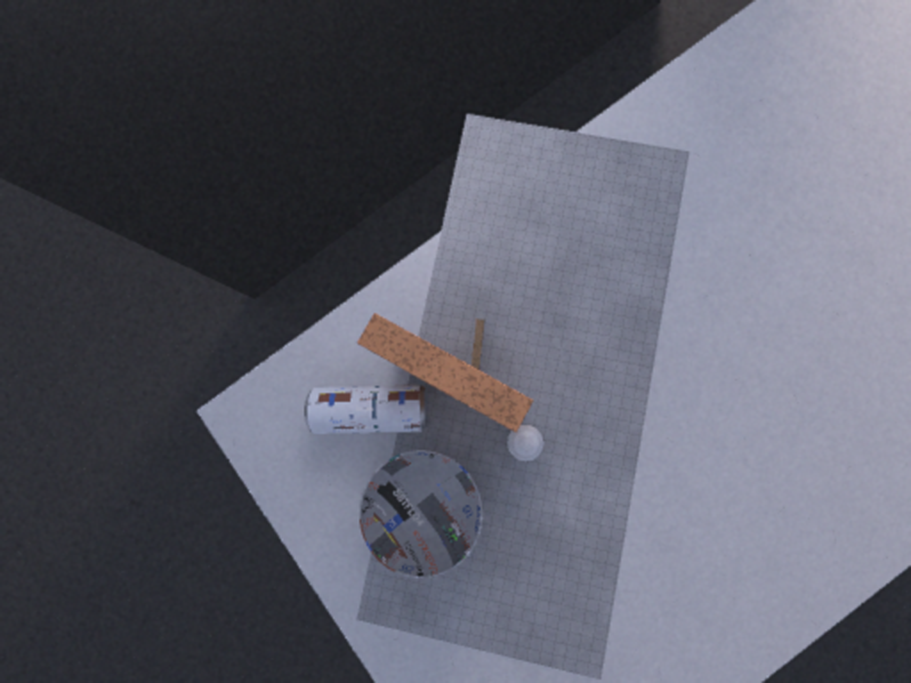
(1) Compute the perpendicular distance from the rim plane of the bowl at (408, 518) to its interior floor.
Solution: 1.6 in.
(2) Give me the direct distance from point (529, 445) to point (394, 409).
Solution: 6.1 in.
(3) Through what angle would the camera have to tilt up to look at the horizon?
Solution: 82 degrees.
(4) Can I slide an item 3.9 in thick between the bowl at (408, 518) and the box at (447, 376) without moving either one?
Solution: No.
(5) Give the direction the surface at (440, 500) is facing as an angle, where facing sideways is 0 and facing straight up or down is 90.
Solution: 90 degrees.
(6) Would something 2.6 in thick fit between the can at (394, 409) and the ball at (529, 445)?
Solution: Yes.
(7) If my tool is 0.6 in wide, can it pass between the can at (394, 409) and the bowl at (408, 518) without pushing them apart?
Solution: Yes.
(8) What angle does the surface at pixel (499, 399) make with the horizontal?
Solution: 0 degrees.
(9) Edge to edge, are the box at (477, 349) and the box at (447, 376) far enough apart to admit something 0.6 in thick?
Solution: No.
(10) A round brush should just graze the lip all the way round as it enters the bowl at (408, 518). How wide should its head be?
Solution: 5.2 in.
